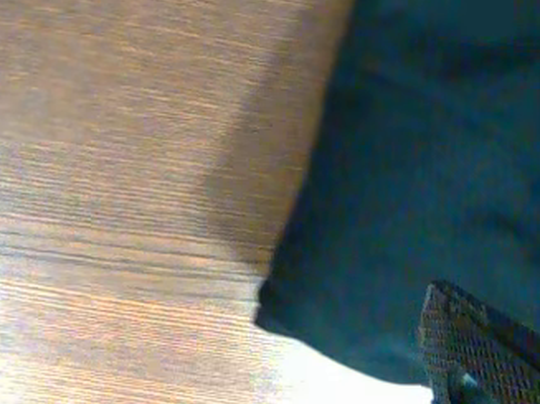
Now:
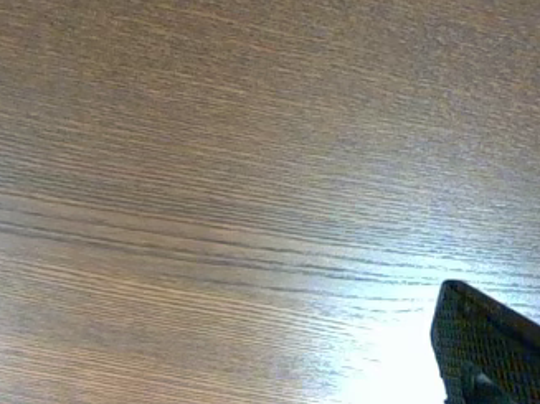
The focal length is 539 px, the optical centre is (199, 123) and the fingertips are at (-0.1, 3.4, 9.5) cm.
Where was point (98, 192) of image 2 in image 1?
[72, 209]
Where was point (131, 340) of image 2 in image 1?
[112, 356]
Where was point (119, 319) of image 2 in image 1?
[99, 335]
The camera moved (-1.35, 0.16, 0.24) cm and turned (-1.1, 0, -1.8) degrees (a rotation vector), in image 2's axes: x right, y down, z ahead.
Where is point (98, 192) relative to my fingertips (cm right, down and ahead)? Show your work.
In image 1: (72, 209)
Lens distortion: small
Without the rotation = (72, 209) rotated by (1.1, 0, 1.8) degrees = (70, 194)
Shift in x = 70 - 98 = -28 px
Pixels from centre = 70 - 199 = -129 px
Depth = (focal length * move right - pixels from centre * move ahead) / shift = (539 * (-1.35) - (-129) * 0.24) / (-28) = (-727.65 - (-30.96)) / (-28) = -696.69 / (-28) = 24.9 cm
Right of the camera = (x - centre x) * depth / focal length = (98 - 199) * 24.9 / 539 = -4.7 cm
Down from the camera = (y - centre y) * depth / focal length = (192 - 123) * 24.9 / 539 = 3.2 cm
Offset = (right, down, depth) - fingertips = (-4.7, 3.2, 24.9) - (-0.1, 3.4, 9.5) = (-4.6, -0.2, 15.4) cm
Between the fingers? no
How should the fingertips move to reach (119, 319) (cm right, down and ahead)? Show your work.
In image 1: (99, 335)
Lens distortion: small
Without the rotation = (99, 335) rotated by (1.1, 0, 1.8) degrees = (93, 320)
Shift in x = 93 - 119 = -26 px
Pixels from centre = 93 - 199 = -106 px
Depth = (focal length * move right - pixels from centre * move ahead) / shift = (539 * (-1.35) - (-106) * 0.24) / (-26) = (-727.65 - (-25.44)) / (-26) = -702.21 / (-26) = 27.0 cm
Right of the camera = (x - centre x) * depth / focal length = (119 - 199) * 27.0 / 539 = -4.0 cm
Down from the camera = (y - centre y) * depth / focal length = (319 - 123) * 27.0 / 539 = 9.8 cm
Offset = (right, down, depth) - fingertips = (-4.0, 9.8, 27.0) - (-0.1, 3.4, 9.5) = (-3.9, 6.4, 17.5) cm
Between the fingers? no
